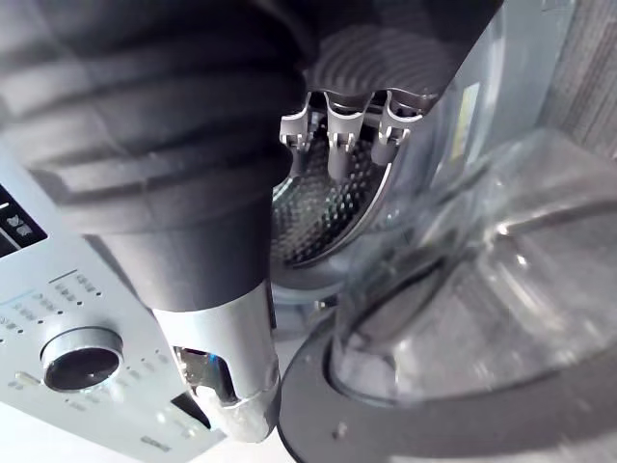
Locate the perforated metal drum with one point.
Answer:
(318, 218)

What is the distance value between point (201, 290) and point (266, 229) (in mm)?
20

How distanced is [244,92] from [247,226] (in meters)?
0.026

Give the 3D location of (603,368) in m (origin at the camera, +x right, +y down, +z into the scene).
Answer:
(0.099, 0.042, 0.093)

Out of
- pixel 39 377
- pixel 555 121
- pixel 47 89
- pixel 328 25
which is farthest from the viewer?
pixel 555 121

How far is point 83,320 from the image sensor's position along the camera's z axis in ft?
0.795

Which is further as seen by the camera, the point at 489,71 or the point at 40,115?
the point at 489,71

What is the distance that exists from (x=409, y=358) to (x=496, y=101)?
0.454m

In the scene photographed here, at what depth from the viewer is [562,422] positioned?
83mm

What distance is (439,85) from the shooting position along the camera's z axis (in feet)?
0.335

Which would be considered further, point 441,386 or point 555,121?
point 555,121

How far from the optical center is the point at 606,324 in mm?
119

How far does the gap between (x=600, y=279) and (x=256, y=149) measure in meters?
0.194

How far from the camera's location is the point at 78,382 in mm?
249

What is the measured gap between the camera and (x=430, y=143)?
406mm

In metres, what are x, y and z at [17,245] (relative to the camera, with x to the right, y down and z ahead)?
(-0.193, 0.002, 0.196)

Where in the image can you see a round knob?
[81, 356]

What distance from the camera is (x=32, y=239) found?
0.651ft

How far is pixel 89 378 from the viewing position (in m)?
0.252
